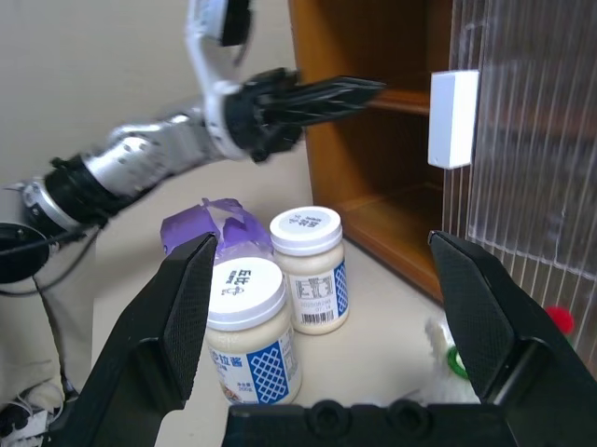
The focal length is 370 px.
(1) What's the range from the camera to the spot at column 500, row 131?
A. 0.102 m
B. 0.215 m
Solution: B. 0.215 m
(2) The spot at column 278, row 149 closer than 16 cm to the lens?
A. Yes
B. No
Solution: B. No
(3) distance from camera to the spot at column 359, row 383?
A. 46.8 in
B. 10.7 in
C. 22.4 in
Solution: B. 10.7 in
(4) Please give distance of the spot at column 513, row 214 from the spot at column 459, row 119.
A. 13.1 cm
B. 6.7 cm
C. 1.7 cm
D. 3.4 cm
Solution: B. 6.7 cm
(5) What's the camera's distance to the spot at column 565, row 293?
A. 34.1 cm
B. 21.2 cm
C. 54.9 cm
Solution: B. 21.2 cm
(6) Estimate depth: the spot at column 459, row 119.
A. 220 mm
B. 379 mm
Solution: A. 220 mm
